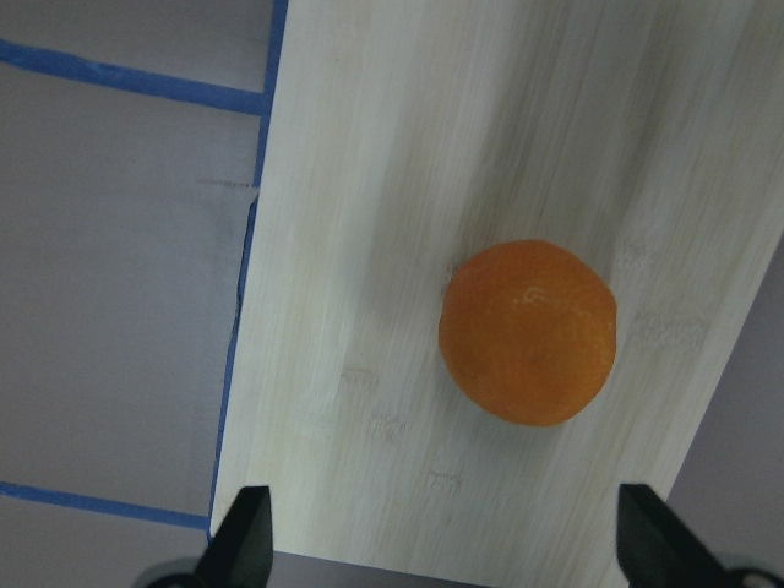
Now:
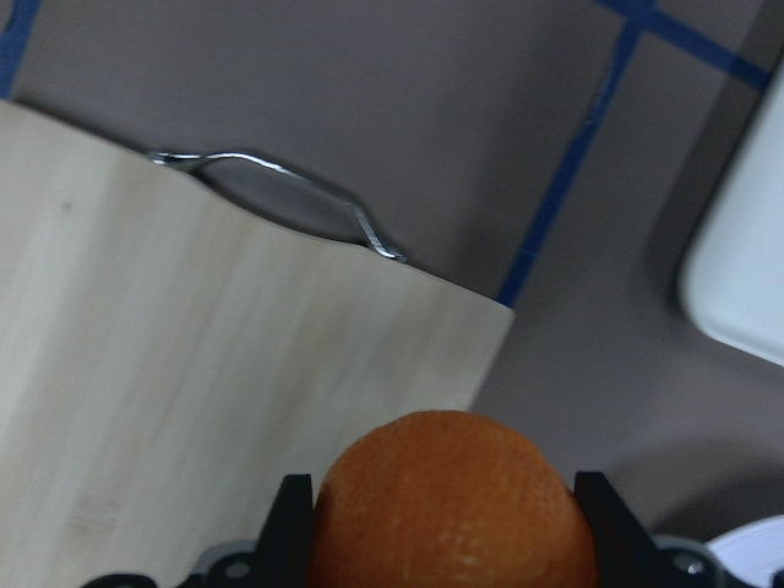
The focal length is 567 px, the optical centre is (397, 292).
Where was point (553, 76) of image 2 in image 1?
out of view
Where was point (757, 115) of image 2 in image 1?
out of view
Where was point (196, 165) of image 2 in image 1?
out of view
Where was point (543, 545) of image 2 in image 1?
moved
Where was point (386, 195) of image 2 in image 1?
out of view
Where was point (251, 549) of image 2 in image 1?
on the gripper
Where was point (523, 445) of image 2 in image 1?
moved
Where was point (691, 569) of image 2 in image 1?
on the gripper
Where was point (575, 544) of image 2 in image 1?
on the gripper
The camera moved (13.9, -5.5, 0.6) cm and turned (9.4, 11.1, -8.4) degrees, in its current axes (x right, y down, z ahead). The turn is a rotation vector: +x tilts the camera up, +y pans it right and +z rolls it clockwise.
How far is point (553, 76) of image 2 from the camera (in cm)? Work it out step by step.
In image 1: out of view, so can't triangulate
Depth: about 26.2 cm
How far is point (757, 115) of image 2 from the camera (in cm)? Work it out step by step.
In image 1: out of view, so can't triangulate
Depth: about 27.9 cm
